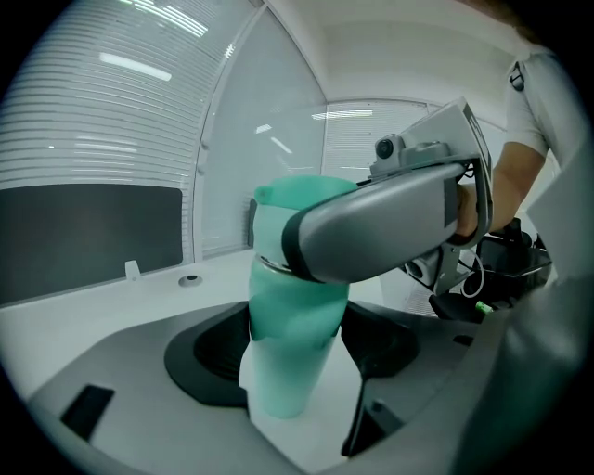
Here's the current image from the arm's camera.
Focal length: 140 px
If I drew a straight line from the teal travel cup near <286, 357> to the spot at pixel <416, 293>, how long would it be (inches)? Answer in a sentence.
From the teal travel cup near <286, 357> to the spot at pixel <416, 293> it is 67.8 in.
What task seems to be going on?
A teal cup is being gripped, apparently to pick it up or move it.
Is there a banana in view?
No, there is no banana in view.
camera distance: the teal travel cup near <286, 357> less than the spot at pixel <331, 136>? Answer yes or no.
Yes
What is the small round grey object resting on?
It is on the white surface near the wall.
